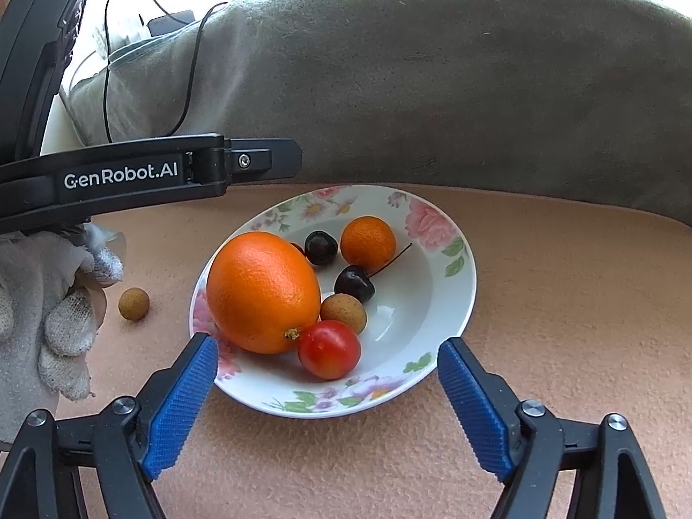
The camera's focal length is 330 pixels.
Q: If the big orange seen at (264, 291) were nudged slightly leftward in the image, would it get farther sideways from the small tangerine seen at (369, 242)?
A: Yes.
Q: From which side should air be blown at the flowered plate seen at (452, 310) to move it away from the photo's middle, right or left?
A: Left.
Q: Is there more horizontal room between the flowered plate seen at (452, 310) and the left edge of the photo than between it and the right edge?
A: Yes.
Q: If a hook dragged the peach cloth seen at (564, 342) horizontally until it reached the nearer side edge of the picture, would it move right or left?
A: Right.
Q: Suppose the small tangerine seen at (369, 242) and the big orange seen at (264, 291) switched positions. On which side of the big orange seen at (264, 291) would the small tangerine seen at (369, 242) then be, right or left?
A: Left.
